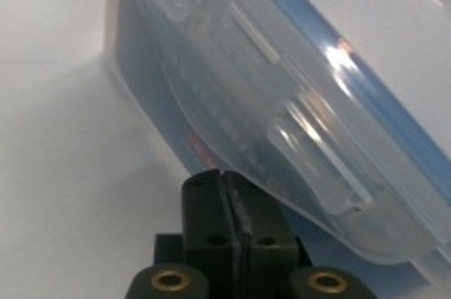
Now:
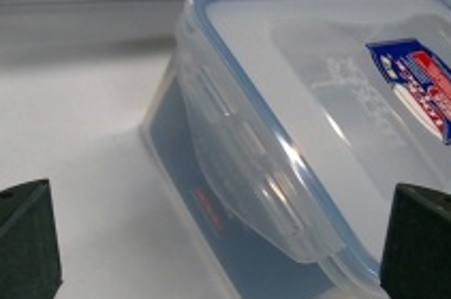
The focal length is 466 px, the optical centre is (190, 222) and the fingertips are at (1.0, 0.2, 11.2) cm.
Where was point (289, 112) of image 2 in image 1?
out of view
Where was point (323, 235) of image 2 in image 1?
[416, 210]
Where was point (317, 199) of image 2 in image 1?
[393, 135]
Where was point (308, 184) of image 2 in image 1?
[371, 106]
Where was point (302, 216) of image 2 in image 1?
[365, 174]
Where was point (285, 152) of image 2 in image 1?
[316, 49]
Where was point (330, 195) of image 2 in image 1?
[418, 122]
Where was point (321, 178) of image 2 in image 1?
[395, 89]
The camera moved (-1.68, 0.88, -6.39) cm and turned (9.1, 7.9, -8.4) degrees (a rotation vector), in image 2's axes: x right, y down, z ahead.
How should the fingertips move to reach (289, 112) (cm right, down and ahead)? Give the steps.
Match in image 1: out of view, so can't triangulate
Estimated depth ≈ 15.0 cm
Right of the camera = (x − centre x) × depth ÷ focal length = (289 − 190) × 15.0 ÷ 466 = 3.2 cm
Down from the camera = (y − centre y) × depth ÷ focal length = (112 − 222) × 15.0 ÷ 466 = -3.5 cm
From the fingertips = (right, down, depth) − fingertips = (3.2, -3.5, 15.0) − (1.0, 0.2, 11.2) = (2.2, -3.7, 3.8) cm
Between the fingers? no
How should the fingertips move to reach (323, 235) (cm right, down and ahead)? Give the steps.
Match in image 1: (416, 210)
Lens distortion: small
Corrected for the turn = (416, 210) rotated by (-9.1, -7.9, 8.4) degrees = (338, 310)
Shift in y = 310 − 235 = 75 px
Pixels from centre = 310 − 222 = 88 px
Depth = (focal length × move down − pixels from centre × move ahead) ÷ shift = (466 × 0.88 − 88 × (-6.39)) ÷ 75 = (410.08 − (-562.32)) ÷ 75 = 972.4 ÷ 75 = 13.0 cm
Right of the camera = (x − centre x) × depth ÷ focal length = (323 − 190) × 13.0 ÷ 466 = 3.7 cm
Down from the camera = (y − centre y) × depth ÷ focal length = (235 − 222) × 13.0 ÷ 466 = 0.4 cm
From the fingertips = (right, down, depth) − fingertips = (3.7, 0.4, 13.0) − (1.0, 0.2, 11.2) = (2.7, 0.2, 1.8) cm
Between the fingers? no
